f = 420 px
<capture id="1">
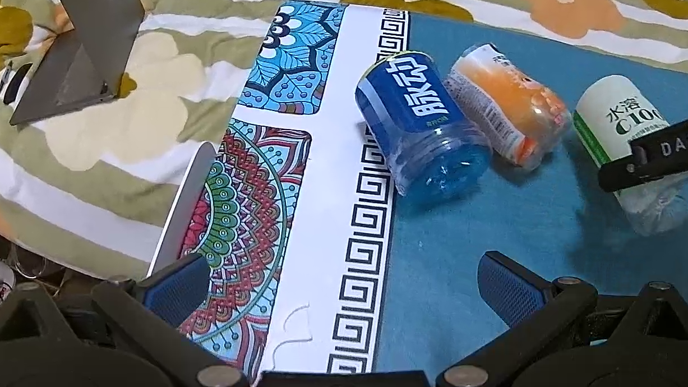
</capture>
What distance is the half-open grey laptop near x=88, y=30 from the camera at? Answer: 49.8 cm.
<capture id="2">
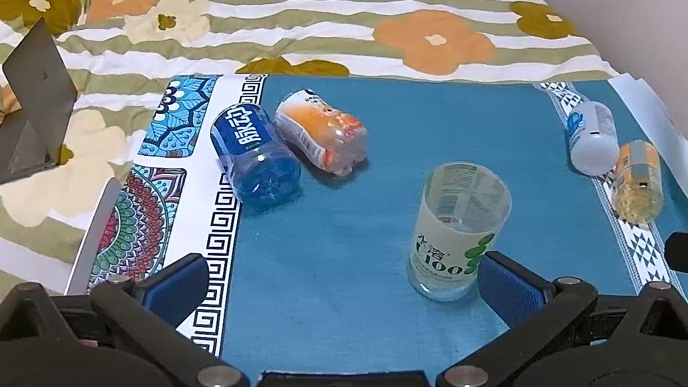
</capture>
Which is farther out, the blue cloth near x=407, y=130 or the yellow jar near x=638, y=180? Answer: The blue cloth.
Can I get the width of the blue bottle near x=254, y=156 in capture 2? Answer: 5.9 cm.
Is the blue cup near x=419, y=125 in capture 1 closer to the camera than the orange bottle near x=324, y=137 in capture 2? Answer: Yes.
